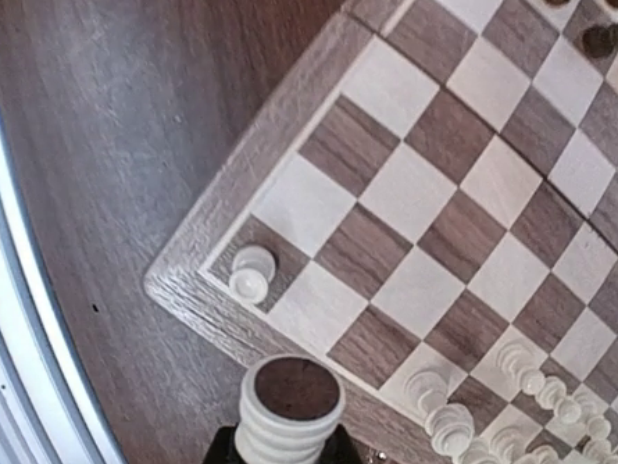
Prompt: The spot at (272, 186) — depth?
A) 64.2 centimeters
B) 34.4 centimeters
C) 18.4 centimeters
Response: C

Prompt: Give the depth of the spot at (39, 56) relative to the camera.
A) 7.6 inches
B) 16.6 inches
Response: A

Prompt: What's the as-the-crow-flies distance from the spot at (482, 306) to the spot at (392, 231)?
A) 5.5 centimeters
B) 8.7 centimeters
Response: A

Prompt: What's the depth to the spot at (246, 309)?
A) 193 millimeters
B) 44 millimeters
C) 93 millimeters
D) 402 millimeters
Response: A

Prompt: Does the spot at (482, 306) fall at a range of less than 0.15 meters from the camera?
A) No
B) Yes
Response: A

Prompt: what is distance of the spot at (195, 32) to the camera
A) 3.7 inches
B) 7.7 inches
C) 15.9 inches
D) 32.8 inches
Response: B

